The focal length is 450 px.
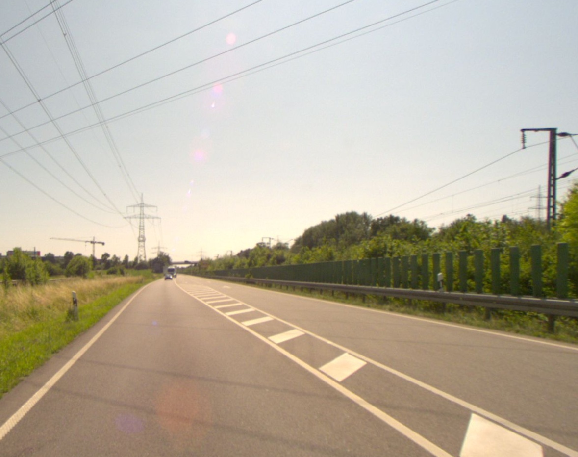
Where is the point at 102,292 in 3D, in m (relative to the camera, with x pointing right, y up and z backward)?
(-13.72, -4.58, -30.30)

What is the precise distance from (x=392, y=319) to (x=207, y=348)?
710cm

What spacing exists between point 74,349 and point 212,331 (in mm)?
3895

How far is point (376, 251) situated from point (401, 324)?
13.2 meters

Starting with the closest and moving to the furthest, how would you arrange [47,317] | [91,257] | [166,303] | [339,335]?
[339,335], [47,317], [166,303], [91,257]

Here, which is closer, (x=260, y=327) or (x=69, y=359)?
(x=69, y=359)

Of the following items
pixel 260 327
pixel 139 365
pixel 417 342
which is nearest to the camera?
pixel 139 365

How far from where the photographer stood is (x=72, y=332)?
35.0 feet

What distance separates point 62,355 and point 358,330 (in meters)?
7.43

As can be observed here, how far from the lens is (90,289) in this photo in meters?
28.0

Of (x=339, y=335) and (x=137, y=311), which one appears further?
(x=137, y=311)

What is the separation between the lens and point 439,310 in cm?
1566

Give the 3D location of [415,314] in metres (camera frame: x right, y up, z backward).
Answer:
(3.73, -2.79, -15.71)

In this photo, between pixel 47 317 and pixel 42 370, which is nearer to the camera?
pixel 42 370

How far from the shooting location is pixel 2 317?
12.2 meters

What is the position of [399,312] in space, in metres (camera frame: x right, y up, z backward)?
(3.44, -2.90, -16.52)

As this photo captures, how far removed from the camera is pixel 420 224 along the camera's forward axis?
281ft

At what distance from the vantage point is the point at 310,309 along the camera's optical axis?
59.1 ft

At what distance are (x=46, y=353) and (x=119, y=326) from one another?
16.5 feet

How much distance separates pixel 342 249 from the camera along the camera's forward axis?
3433cm

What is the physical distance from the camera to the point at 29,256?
39.3 meters

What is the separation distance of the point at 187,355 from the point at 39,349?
3.13 m

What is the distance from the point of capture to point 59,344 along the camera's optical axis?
8.79 metres
